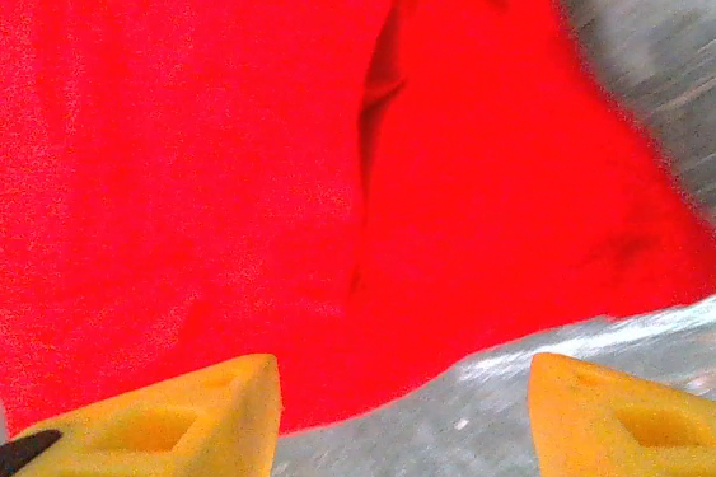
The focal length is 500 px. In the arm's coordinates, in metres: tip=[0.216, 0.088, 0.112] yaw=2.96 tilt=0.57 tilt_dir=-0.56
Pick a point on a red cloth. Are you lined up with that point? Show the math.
Red cloth: at (502, 187)
Spot straight below the gripper: (537, 238)
Offset right in the image ≈ -0.013 m
Offset up in the image ≈ 0.016 m
Image right, in the arm's axes = (cos(yaw), sin(yaw)) = (cos(2.96), sin(2.96)) = (-0.984, 0.181)
Image up, in the arm's axes = (-sin(yaw), cos(yaw)) = (-0.181, -0.984)
Move = offset right × image right + offset up × image up = -0.013 × (-0.984, 0.181) + 0.016 × (-0.181, -0.984) = (0.010, -0.018) m
Target = tip + move = (0.216, 0.088) + (0.010, -0.018) = (0.226, 0.070) m
Length of the move = √(0.010² + (-0.018)²) = 0.021 m
Lined up (within 0.02 m)? 0.021 ≥ 0.02, so no
